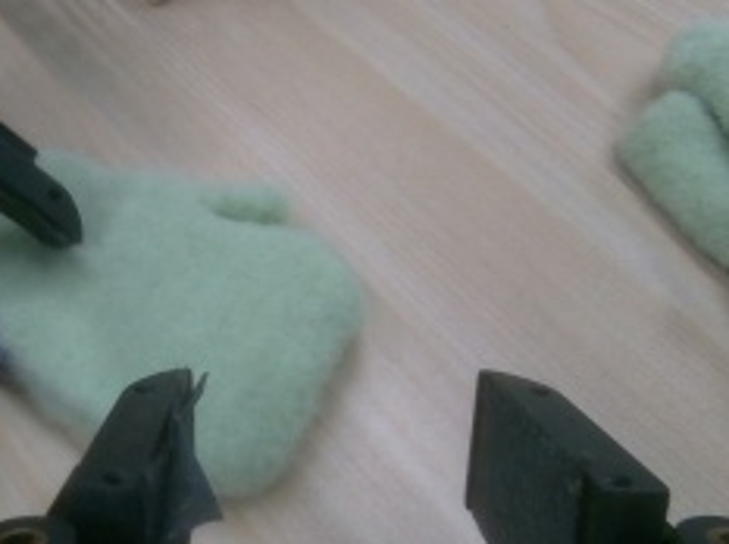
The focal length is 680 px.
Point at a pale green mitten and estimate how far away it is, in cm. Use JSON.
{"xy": [201, 289], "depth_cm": 16.3}
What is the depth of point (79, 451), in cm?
16.2
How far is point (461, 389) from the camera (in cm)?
16.4
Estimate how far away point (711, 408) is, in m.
0.159
